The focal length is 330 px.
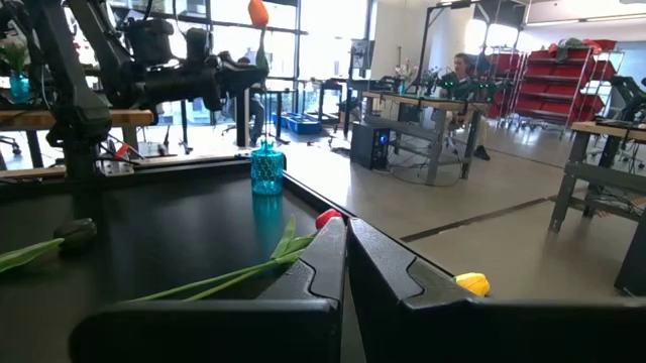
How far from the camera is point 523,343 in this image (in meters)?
0.04

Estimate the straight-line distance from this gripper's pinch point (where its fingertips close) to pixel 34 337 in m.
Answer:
0.34

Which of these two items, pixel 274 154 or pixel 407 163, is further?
pixel 407 163

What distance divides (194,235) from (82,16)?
415 millimetres

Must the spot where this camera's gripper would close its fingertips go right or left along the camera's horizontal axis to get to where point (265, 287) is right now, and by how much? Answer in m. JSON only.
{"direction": "left", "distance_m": 0.074}

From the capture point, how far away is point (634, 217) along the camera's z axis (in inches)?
84.70

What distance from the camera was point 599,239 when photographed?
2354 millimetres

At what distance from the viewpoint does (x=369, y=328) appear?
80mm

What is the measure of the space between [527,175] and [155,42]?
13.694ft

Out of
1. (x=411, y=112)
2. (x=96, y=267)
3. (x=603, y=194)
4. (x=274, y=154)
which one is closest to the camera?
(x=96, y=267)

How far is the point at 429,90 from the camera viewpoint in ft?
11.65

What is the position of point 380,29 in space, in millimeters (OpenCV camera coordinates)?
(847, -2163, 4745)

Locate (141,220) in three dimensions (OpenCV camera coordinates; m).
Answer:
(-0.284, 0.066, 0.514)

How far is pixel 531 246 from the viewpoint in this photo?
2.22 meters

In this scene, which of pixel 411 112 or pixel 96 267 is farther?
pixel 411 112

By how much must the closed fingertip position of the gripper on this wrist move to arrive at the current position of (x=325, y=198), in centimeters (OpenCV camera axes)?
(-0.4, 1.7, 49.8)

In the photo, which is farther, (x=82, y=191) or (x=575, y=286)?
(x=575, y=286)

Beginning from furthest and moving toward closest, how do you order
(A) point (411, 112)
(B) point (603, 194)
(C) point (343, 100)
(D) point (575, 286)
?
1. (C) point (343, 100)
2. (A) point (411, 112)
3. (B) point (603, 194)
4. (D) point (575, 286)

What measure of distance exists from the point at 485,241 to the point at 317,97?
3.74m

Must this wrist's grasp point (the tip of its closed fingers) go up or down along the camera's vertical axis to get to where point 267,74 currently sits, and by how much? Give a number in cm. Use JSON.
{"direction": "up", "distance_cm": 20.6}

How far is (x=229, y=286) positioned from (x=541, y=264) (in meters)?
2.23

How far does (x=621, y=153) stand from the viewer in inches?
99.32

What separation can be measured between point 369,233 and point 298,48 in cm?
536.3

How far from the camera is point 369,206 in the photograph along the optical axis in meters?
2.77

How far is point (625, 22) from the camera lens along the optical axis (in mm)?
5111

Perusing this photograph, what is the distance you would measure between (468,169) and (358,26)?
2.96 meters

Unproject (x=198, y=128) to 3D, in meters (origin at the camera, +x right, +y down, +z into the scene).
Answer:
(-1.675, -0.680, 4.447)
